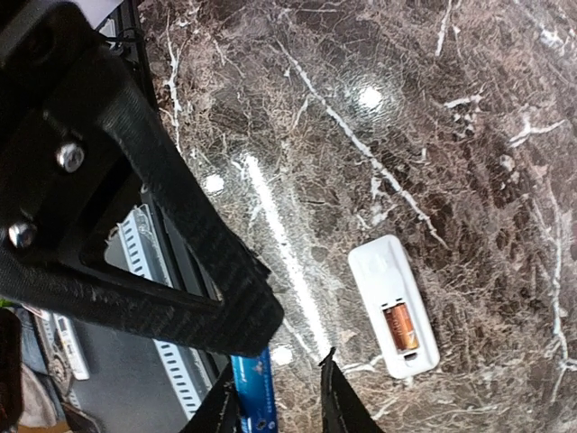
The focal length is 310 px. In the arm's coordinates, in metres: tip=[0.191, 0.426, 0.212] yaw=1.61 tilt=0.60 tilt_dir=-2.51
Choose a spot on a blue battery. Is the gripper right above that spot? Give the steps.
Blue battery: at (253, 374)
Going straight down, the gripper lands at: (281, 373)
Error right in the image ~ 0.001 m
Error up in the image ~ 0.012 m
Image right, in the arm's axes = (cos(yaw), sin(yaw)) = (cos(1.61), sin(1.61)) = (-0.039, 0.999)
Image up, in the arm's axes = (-sin(yaw), cos(yaw)) = (-0.999, -0.039)
Move = error right * image right + error up * image up = 0.001 * (-0.039, 0.999) + 0.012 * (-0.999, -0.039) = (-0.012, 0.001) m
New position = tip + move = (0.191, 0.426) + (-0.012, 0.001) = (0.179, 0.427) m
Distance to move = sqrt((-0.012)**2 + 0.001**2) = 0.012 m
Lined up (within 0.02 m)? 0.012 < 0.02, so yes
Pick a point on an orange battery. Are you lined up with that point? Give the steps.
Orange battery: at (398, 316)
Going straight down, the gripper lands at: (281, 373)
Error right in the image ~ 0.039 m
Error up in the image ~ -0.029 m, after correcting for the viewing angle (in raw pixels, the point is above the landing spot)
Image right, in the arm's axes = (cos(yaw), sin(yaw)) = (cos(1.61), sin(1.61)) = (-0.039, 0.999)
Image up, in the arm's axes = (-sin(yaw), cos(yaw)) = (-0.999, -0.039)
Move = error right * image right + error up * image up = 0.039 * (-0.039, 0.999) + (-0.029) * (-0.999, -0.039) = (0.027, 0.040) m
New position = tip + move = (0.191, 0.426) + (0.027, 0.040) = (0.218, 0.466) m
Distance to move = sqrt(0.027**2 + 0.040**2) = 0.048 m
Lined up (within 0.02 m)? 0.048 >= 0.02, so no
